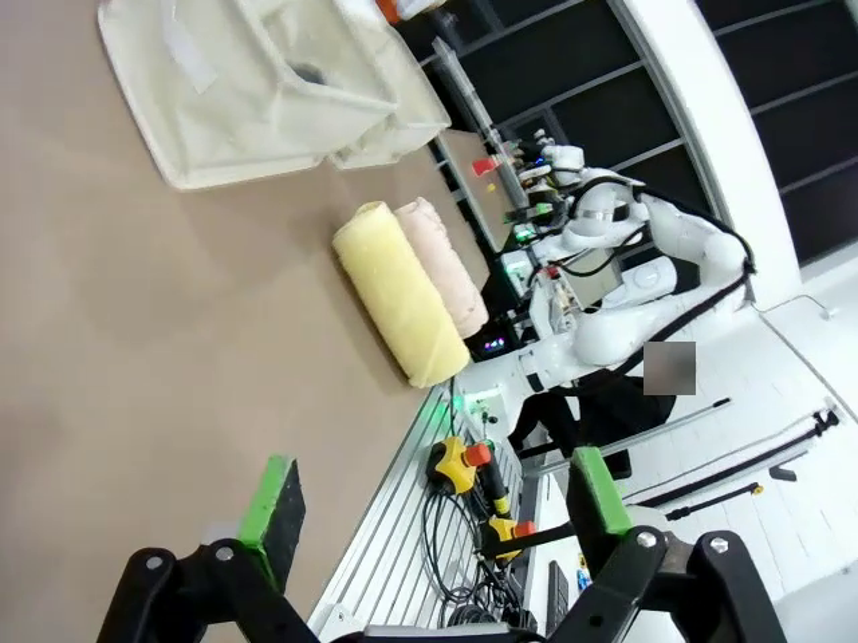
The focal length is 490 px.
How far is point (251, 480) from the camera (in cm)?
31.4
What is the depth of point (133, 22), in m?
0.29
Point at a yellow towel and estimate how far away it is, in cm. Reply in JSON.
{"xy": [398, 288], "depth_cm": 52.9}
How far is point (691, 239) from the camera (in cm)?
96.2
